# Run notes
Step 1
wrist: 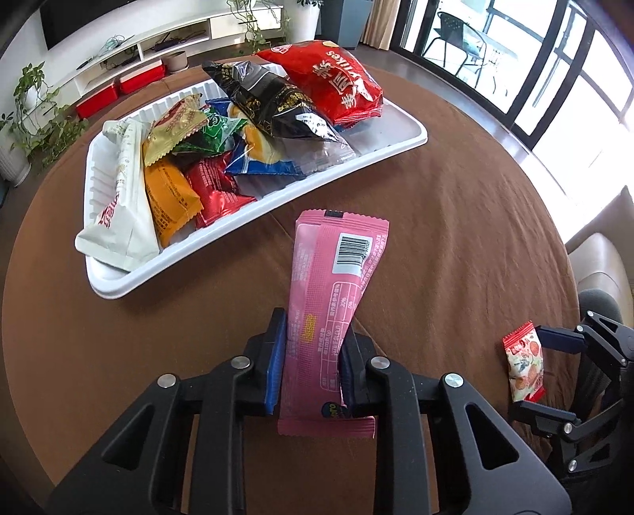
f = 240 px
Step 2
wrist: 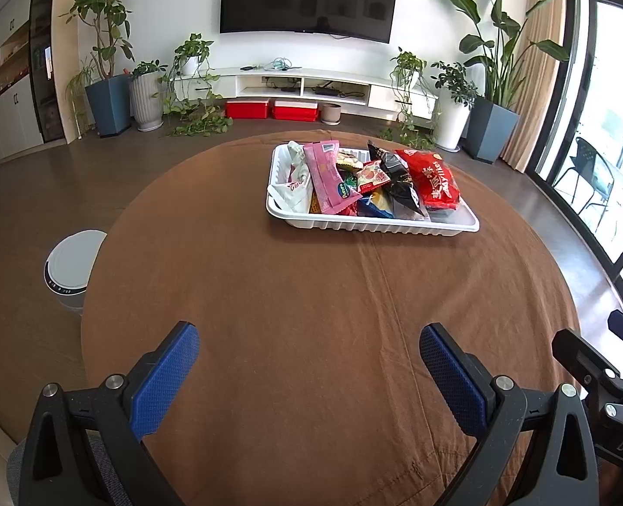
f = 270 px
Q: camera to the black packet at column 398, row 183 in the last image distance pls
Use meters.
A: ~0.341 m
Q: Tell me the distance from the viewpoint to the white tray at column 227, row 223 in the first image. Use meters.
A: ~0.119 m
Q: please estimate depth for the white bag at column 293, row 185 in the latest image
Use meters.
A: ~0.321 m
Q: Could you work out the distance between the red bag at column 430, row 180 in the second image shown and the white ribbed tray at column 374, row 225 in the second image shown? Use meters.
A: ~0.121 m
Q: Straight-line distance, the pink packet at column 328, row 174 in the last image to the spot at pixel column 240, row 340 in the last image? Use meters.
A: ~0.228 m
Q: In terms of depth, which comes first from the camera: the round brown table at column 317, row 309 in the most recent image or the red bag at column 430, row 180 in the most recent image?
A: the round brown table
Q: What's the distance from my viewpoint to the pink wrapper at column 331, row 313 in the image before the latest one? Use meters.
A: ~0.098 m
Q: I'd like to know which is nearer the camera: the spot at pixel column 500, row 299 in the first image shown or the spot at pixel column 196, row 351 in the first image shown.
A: the spot at pixel column 196, row 351 in the first image shown
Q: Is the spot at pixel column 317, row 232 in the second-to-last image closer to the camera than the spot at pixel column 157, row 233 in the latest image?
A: yes
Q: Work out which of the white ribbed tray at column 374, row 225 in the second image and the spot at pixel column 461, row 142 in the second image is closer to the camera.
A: the white ribbed tray at column 374, row 225 in the second image
